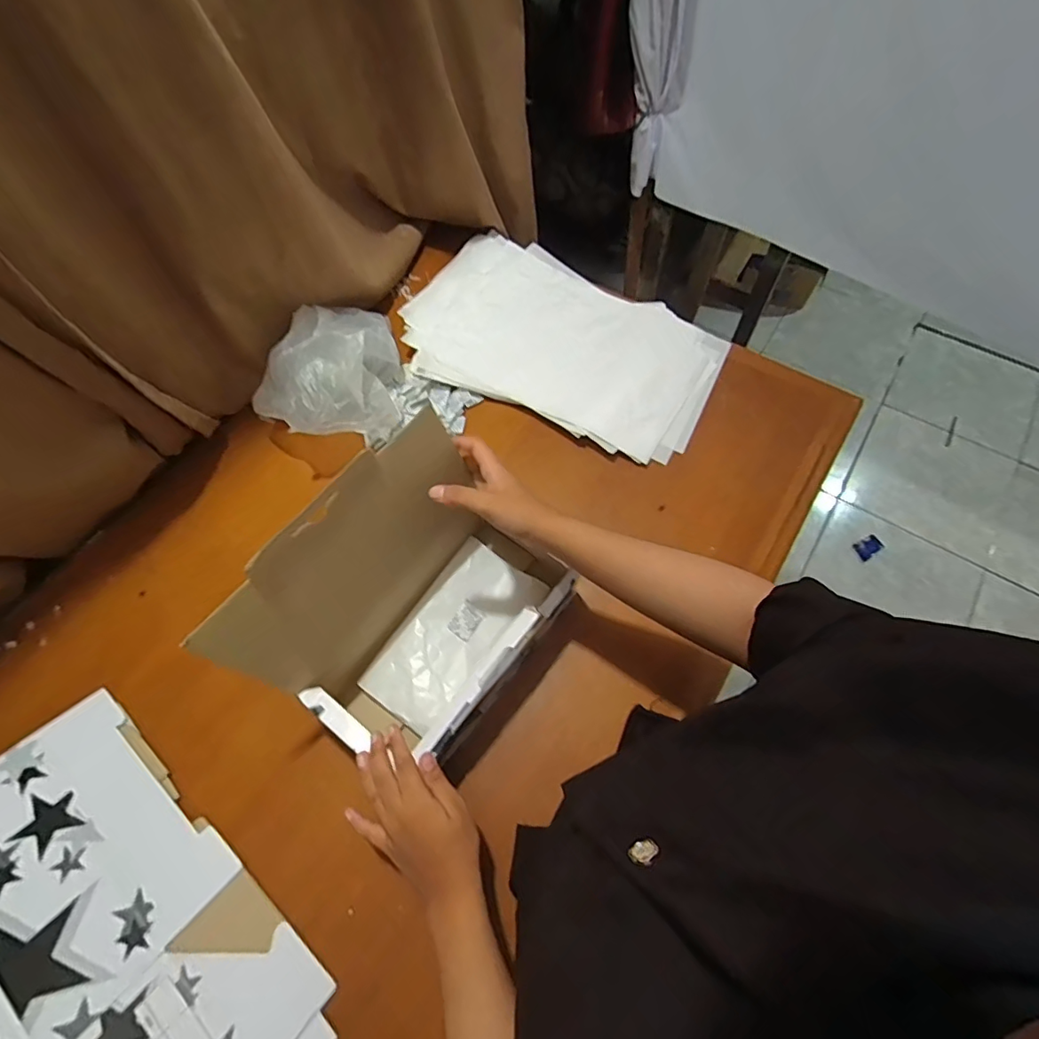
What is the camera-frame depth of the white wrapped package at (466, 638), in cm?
60.9
